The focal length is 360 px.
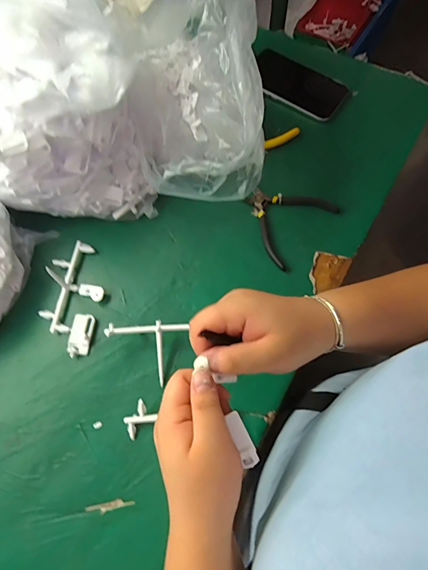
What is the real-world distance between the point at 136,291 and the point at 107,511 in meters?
0.243

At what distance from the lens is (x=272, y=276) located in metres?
0.444

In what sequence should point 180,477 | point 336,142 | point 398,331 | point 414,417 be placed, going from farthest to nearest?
point 336,142 → point 398,331 → point 180,477 → point 414,417

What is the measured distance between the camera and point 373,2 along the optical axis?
1.417 m

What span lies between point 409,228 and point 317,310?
5.734 feet

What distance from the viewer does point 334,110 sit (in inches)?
19.68

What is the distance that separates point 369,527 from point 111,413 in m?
0.287

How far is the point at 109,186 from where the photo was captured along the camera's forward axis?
0.438 meters

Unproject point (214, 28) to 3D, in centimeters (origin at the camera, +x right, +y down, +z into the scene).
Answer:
(0.1, -31.8, 44.4)

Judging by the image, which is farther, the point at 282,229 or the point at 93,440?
the point at 282,229

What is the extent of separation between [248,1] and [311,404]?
462 mm

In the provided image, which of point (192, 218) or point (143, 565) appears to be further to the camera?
point (192, 218)

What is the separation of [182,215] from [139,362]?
19.8cm

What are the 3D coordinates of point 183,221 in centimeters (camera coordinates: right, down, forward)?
(-4.1, -8.4, 47.5)

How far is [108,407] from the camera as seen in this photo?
0.409 m

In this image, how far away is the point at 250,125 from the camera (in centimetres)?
36.4

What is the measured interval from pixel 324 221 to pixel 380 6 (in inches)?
56.51

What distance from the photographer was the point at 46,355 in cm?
43.3

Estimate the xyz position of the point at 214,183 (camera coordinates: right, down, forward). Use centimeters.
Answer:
(0.0, -11.2, 39.3)

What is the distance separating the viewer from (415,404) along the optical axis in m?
0.233

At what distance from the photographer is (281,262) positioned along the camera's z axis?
447 mm

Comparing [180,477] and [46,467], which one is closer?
[180,477]

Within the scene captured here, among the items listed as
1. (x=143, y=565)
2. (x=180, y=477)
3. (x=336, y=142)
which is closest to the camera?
(x=180, y=477)
